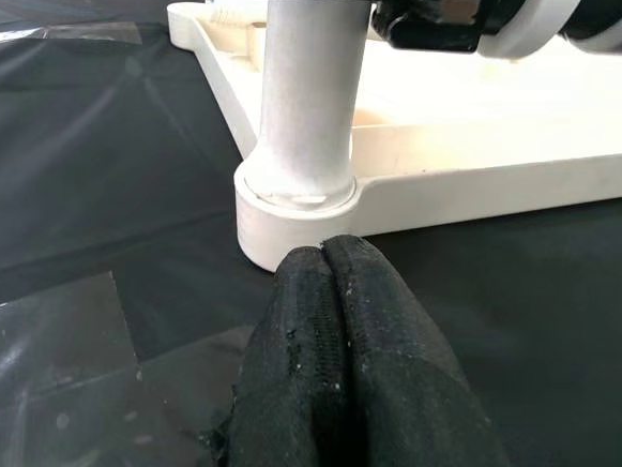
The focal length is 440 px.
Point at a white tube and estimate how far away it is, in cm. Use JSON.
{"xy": [298, 166], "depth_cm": 16.1}
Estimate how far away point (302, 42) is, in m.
0.134
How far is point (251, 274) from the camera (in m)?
0.191
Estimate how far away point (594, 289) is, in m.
0.206
